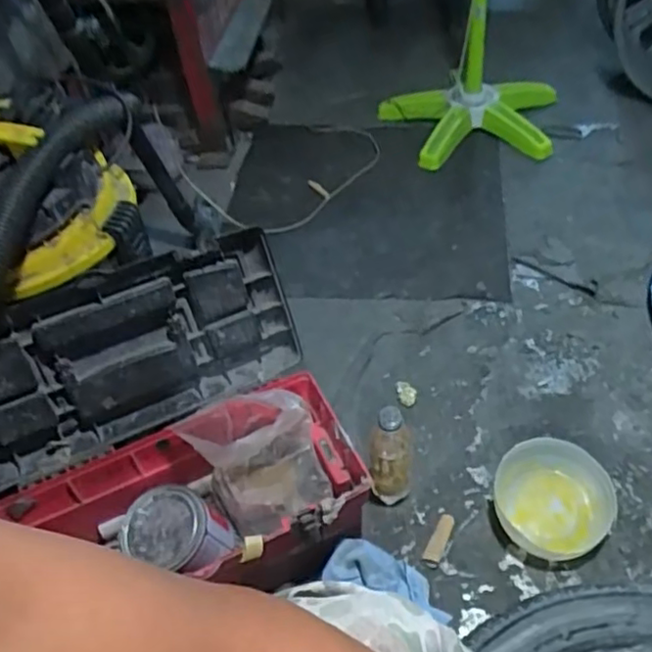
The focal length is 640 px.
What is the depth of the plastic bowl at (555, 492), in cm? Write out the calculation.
Edge pixels: (553, 437), (553, 562)
Physical size ≈ 17.0 cm
Apparent size = 562 - 437 = 125 px
Depth = focal length * physical size / apparent size = 640 * 17.0 / 125 = 87.0 cm
